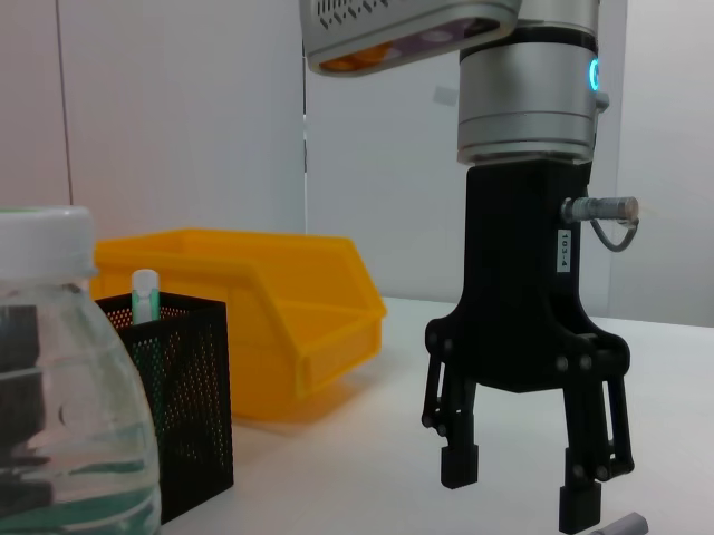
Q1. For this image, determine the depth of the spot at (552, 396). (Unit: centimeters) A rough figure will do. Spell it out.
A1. fifty-four centimetres

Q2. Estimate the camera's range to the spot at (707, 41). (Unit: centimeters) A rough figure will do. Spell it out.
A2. two hundred three centimetres

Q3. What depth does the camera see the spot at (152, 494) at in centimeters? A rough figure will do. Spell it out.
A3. twenty centimetres

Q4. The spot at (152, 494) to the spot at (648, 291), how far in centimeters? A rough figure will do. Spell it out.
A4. two hundred twenty-seven centimetres

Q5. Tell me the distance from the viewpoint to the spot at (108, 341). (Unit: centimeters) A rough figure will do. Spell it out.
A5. twenty centimetres

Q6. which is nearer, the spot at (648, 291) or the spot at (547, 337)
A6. the spot at (547, 337)

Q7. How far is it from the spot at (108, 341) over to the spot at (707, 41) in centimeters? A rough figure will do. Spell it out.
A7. two hundred twenty-seven centimetres

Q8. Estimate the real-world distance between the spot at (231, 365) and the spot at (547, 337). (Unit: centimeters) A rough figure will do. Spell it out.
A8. twenty-eight centimetres

